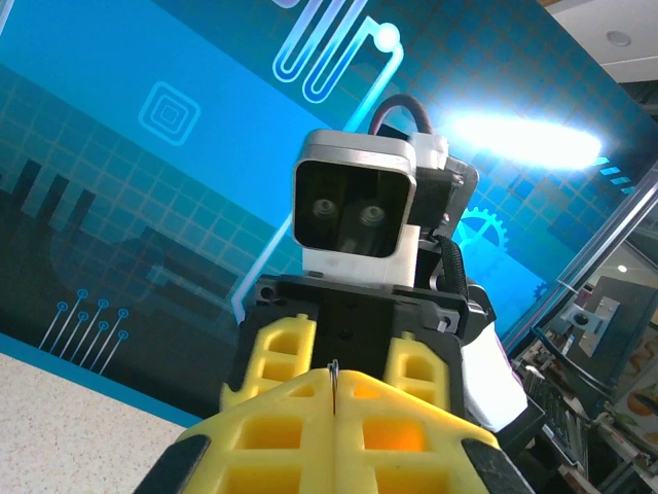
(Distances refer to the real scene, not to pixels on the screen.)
Distance (point (x=599, y=246), point (x=67, y=375)) = 39.2 inches
sensor-to-point (x=26, y=291) distance = 26.5 inches
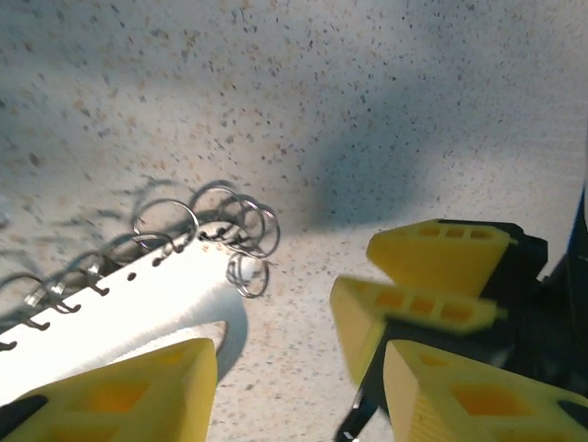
Distance (point (x=383, y=137), point (x=2, y=162)) = 7.0 inches
sensor-to-point (x=8, y=50) distance = 4.2 inches
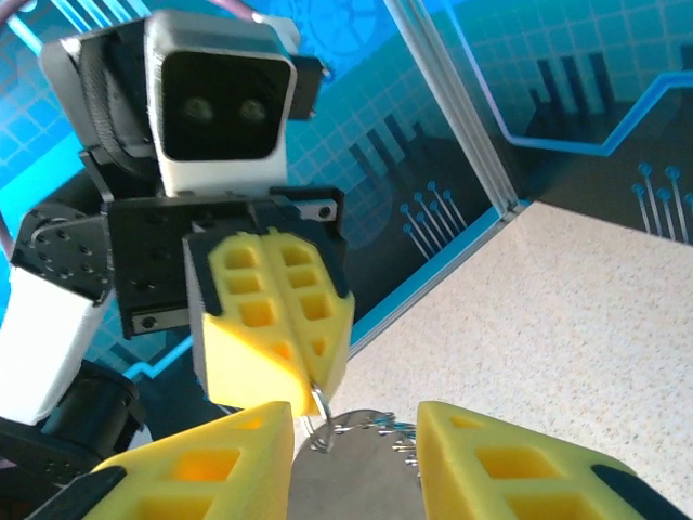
Distance (point (x=374, y=301), point (x=231, y=314)) = 31.6 inches
sensor-to-point (x=524, y=378) distance = 23.1 inches
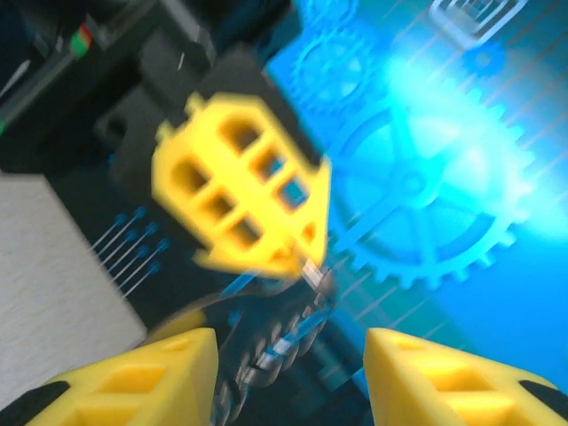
Distance (point (x=80, y=115), point (x=500, y=98)) = 20.4 inches
sensor-to-point (x=144, y=366) distance = 2.8 inches
